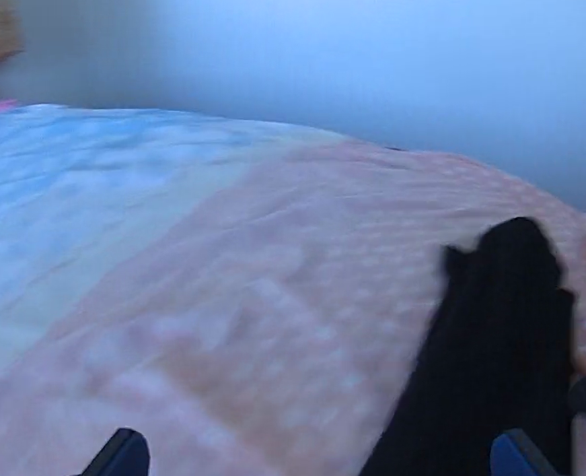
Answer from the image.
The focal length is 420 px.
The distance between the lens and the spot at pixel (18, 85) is 1.447 meters.
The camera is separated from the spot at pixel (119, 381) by 0.228 meters.
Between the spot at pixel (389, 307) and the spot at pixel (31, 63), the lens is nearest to the spot at pixel (389, 307).
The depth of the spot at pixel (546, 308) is 0.240 meters.
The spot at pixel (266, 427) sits 0.206 meters from the camera.
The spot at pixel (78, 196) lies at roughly 0.416 meters from the camera.
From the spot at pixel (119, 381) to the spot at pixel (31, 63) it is 1.880 meters.
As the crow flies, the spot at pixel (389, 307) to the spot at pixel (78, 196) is 0.350 meters.
